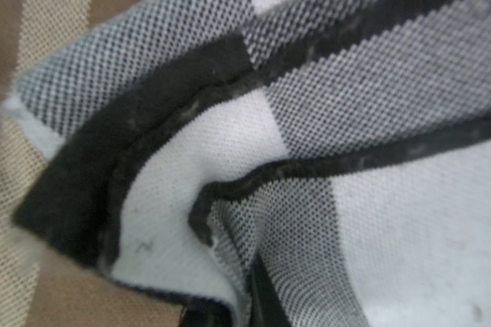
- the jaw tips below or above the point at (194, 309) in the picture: above
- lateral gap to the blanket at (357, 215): right: 45mm
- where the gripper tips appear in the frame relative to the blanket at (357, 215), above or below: below
